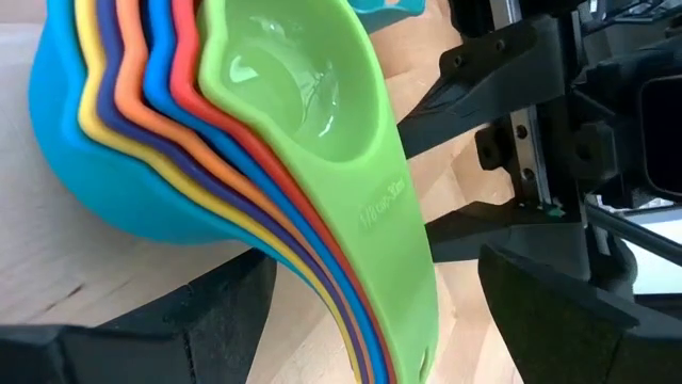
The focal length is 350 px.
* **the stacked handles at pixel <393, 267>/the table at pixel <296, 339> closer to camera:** stacked handles
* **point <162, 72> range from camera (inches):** 2.4
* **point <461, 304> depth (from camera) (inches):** 11.1
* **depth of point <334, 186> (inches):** 3.0
